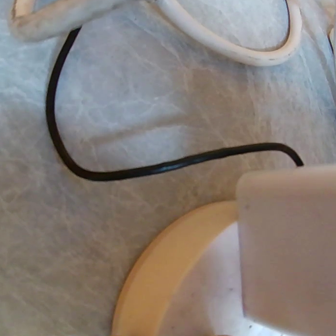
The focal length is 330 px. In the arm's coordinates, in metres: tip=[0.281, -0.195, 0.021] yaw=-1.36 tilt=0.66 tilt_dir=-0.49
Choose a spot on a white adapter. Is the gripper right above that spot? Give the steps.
White adapter: at (321, 252)
Going straight down, the gripper lands at: (140, 331)
Error right in the image ≈ 0.025 m
Error up in the image ≈ 0.029 m
Image right, in the arm's axes = (cos(yaw), sin(yaw)) = (cos(-1.36), sin(-1.36)) = (0.209, -0.978)
Image up, in the arm's axes = (-sin(yaw), cos(yaw)) = (0.978, 0.209)
Move = error right * image right + error up * image up = 0.025 * (0.209, -0.978) + 0.029 * (0.978, 0.209) = (0.034, -0.018) m
Target = tip + move = (0.281, -0.195) + (0.034, -0.018) = (0.315, -0.213) m
Length of the move = sqrt(0.034^2 + (-0.018)^2) = 0.038 m
Lined up (within 0.02 m)? 0.038 >= 0.02, so no
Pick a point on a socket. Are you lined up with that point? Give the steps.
Socket: at (162, 292)
Going straight down, the gripper lands at: (140, 331)
Error right in the image ≈ 0.002 m
Error up in the image ≈ 0.016 m
Image right, in the arm's axes = (cos(yaw), sin(yaw)) = (cos(-1.36), sin(-1.36)) = (0.209, -0.978)
Image up, in the arm's axes = (-sin(yaw), cos(yaw)) = (0.978, 0.209)
Move = error right * image right + error up * image up = 0.002 * (0.209, -0.978) + 0.016 * (0.978, 0.209) = (0.016, 0.001) m
Target = tip + move = (0.281, -0.195) + (0.016, 0.001) = (0.297, -0.194) m
Length of the move = sqrt(0.016^2 + 0.001^2) = 0.016 m
Lined up (within 0.02 m)? 0.016 < 0.02, so yes
